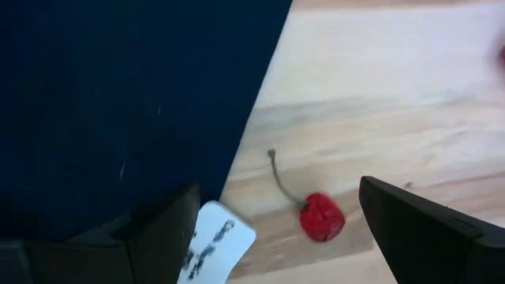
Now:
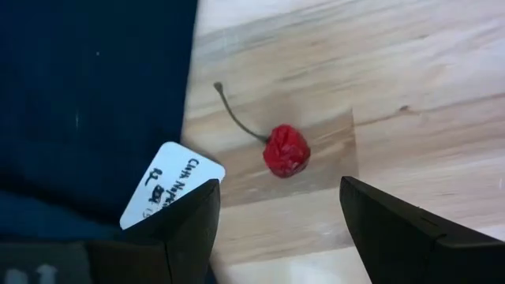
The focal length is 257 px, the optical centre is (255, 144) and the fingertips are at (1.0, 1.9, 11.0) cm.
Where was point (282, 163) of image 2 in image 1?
[321, 226]
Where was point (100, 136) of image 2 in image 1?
[139, 191]
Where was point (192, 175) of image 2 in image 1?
[224, 238]
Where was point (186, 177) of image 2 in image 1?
[218, 241]
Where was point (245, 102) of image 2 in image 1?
[287, 169]
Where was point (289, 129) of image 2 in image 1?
[324, 196]
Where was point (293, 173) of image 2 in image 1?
[331, 238]
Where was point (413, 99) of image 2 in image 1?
[416, 177]
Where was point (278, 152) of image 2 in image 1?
[318, 216]
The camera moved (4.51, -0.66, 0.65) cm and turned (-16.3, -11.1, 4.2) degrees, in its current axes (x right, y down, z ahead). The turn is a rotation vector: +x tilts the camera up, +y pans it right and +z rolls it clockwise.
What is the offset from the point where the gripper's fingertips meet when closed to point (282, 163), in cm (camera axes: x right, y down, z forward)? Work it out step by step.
In image 1: (321, 226)
Lens distortion: small
Without the rotation = (321, 226) rotated by (16.3, 11.1, -4.2) degrees = (377, 146)
Parallax in x = 377 - 282 = 95 px
Pixels from centre = 377 - 255 = 122 px
Depth = (focal length · move right - pixels from centre · move ahead) / parallax = (257 · 4.51 - 122 · 0.65) / 95 = (1159.07 - 79.3) / 95 = 1079.77 / 95 = 11.4 cm
Right of the camera = (x - centre x) · depth / focal length = (282 - 255) · 11.4 / 257 = 1.2 cm
Down from the camera = (y - centre y) · depth / focal length = (163 - 144) · 11.4 / 257 = 0.8 cm
From the fingertips = (right, down, depth) - fingertips = (1.2, 0.8, 11.4) - (1.0, 1.9, 11.0) = (0.2, -1.1, 0.4) cm
Between the fingers? maybe
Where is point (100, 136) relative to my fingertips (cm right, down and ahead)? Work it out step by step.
In image 1: (139, 191)
Lens distortion: small
Without the rotation = (139, 191) rotated by (16.3, 11.1, -4.2) degrees = (197, 122)
Parallax in x = 197 - 100 = 97 px
Pixels from centre = 197 - 255 = -58 px
Depth = (focal length · move right - pixels from centre · move ahead) / parallax = (257 · 4.51 - (-58) · 0.65) / 97 = (1159.07 - (-37.7)) / 97 = 1196.77 / 97 = 12.3 cm
Right of the camera = (x - centre x) · depth / focal length = (100 - 255) · 12.3 / 257 = -7.4 cm
Down from the camera = (y - centre y) · depth / focal length = (136 - 144) · 12.3 / 257 = -0.4 cm
From the fingertips = (right, down, depth) - fingertips = (-7.4, -0.4, 12.3) - (1.0, 1.9, 11.0) = (-8.4, -2.3, 1.3) cm
Between the fingers? no
